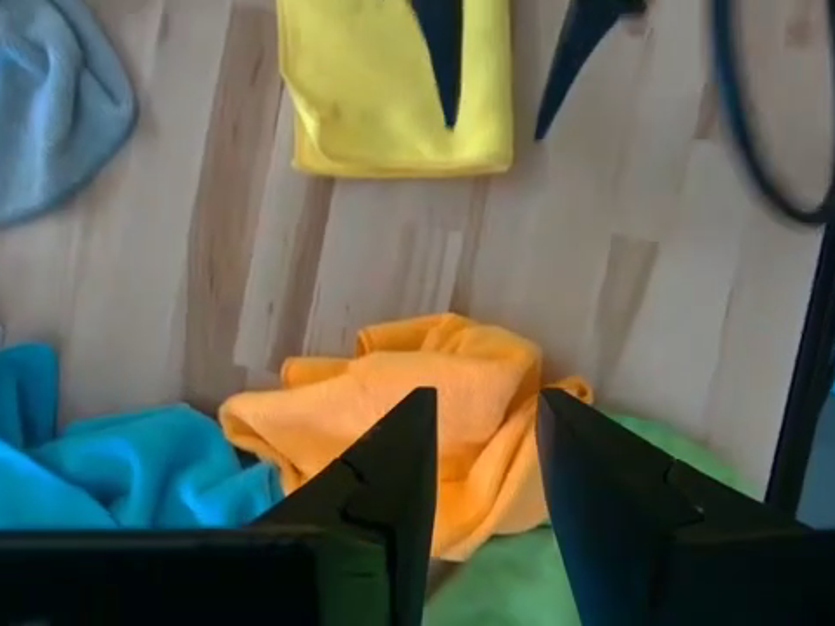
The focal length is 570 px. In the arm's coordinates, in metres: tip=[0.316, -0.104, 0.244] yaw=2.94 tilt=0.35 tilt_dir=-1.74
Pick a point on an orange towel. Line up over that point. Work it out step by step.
Orange towel: at (461, 367)
Spot straight below the gripper: (470, 355)
Offset right in the image ≈ -0.005 m
Offset up in the image ≈ -0.007 m
Image right, in the arm's axes = (cos(yaw), sin(yaw)) = (cos(2.94), sin(2.94)) = (-0.980, 0.200)
Image up, in the arm's axes = (-sin(yaw), cos(yaw)) = (-0.200, -0.980)
Move = offset right × image right + offset up × image up = -0.005 × (-0.980, 0.200) + (-0.007) × (-0.200, -0.980) = (0.006, 0.006) m
New position = tip + move = (0.316, -0.104) + (0.006, 0.006) = (0.322, -0.098) m
Length of the move = √(0.006² + 0.006²) = 0.008 m
Already lined up (within 0.02 m)? 0.008 < 0.02, so yes
